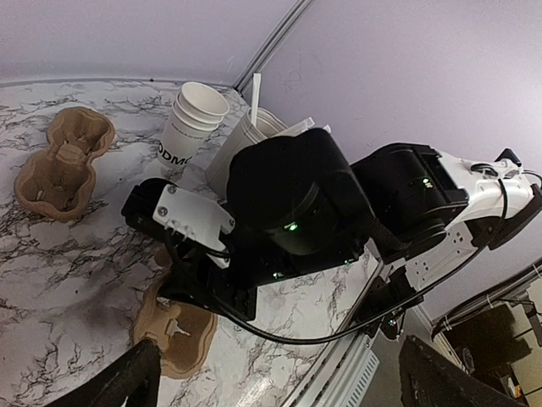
**Question:** The utensil cup at (219,166) is it farther from camera than the takeout coffee cup at (190,127)?
**Answer:** Yes.

**Question:** camera to the spot at pixel (506,108) distance pls
**Answer:** 522 millimetres.

**Question:** what is distance between the takeout coffee cup at (190,127) and the utensil cup at (219,166)
**Answer:** 102 millimetres.

**Question:** whats closer to the camera the spot at pixel (467,144) or the spot at pixel (493,203)
**Answer:** The spot at pixel (493,203).

**Question:** Is the distance from the camera to the spot at pixel (459,303) smaller than the distance from the camera to the spot at pixel (317,356)?
**Answer:** No.

**Question:** Can you estimate how far the spot at pixel (467,144) is from the spot at pixel (459,303)?
**Answer:** 458 millimetres.

